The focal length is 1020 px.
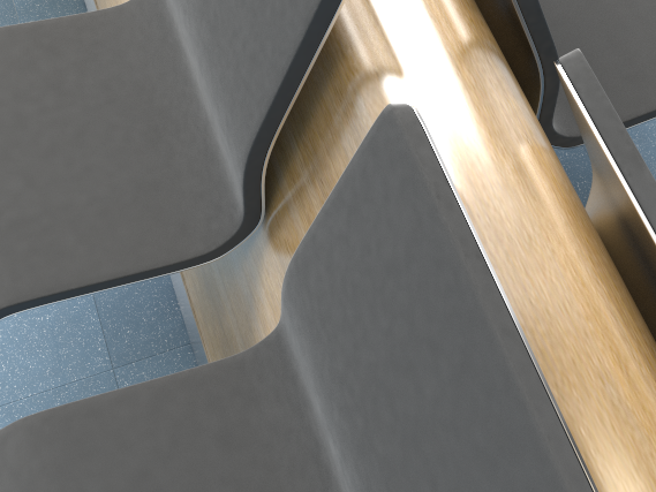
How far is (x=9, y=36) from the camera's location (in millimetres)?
1650

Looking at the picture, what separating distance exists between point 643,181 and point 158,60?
92 centimetres

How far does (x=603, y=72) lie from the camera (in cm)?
162

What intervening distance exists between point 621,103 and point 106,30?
2.75 feet

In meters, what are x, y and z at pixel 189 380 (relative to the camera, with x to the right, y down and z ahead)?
(-0.19, 0.18, 1.40)

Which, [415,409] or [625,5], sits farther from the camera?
[625,5]

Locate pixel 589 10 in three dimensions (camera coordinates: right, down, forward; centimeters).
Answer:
(44, -39, 167)

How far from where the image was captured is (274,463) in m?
1.35

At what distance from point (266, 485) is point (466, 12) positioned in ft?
2.14

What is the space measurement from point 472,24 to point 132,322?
0.94m

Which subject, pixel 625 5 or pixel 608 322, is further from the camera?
pixel 625 5

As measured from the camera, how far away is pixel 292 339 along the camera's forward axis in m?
1.31

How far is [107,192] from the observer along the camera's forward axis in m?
1.53

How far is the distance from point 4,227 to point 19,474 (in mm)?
359

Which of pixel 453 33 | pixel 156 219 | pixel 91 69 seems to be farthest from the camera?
pixel 91 69

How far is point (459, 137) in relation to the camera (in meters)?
1.10

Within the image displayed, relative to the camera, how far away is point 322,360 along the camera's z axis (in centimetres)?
118

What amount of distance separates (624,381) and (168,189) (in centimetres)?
80

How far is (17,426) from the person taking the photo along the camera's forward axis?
4.45 ft

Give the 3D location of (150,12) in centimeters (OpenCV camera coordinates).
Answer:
(-29, -38, 166)

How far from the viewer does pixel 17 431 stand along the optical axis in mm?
1354

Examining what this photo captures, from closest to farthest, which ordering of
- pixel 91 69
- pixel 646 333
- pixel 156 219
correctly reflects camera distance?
pixel 646 333
pixel 156 219
pixel 91 69

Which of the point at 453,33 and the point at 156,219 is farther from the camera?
the point at 156,219
